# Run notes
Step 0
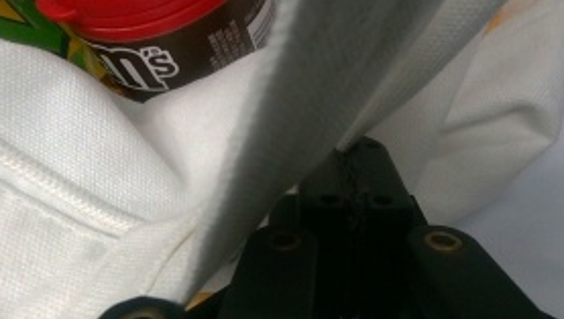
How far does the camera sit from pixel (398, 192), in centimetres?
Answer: 8.1
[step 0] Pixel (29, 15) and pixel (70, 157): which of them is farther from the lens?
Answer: pixel (29, 15)
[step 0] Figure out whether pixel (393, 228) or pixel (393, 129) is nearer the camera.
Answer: pixel (393, 228)
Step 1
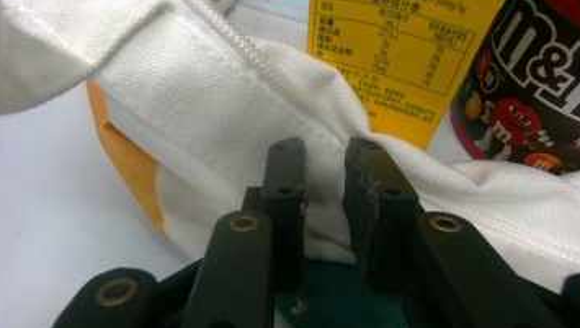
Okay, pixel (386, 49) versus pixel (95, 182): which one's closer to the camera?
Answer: pixel (386, 49)
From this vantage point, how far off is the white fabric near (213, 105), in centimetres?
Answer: 9.1
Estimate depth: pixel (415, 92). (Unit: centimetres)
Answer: 9.5
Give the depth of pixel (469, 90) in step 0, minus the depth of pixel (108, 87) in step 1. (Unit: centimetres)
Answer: 5.2
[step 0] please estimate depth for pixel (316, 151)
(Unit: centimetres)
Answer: 9.0
